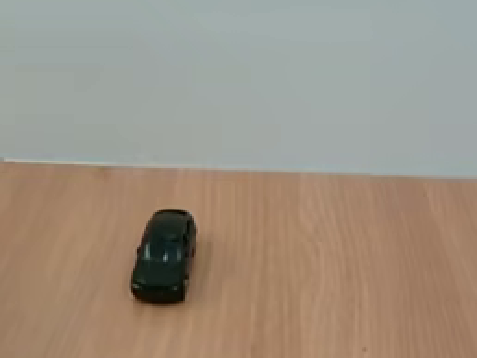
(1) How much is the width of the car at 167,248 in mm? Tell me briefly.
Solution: About 29 millimeters, judging by the image.
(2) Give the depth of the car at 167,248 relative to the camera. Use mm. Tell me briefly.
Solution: Roughly 371 millimeters from the viewpoint.
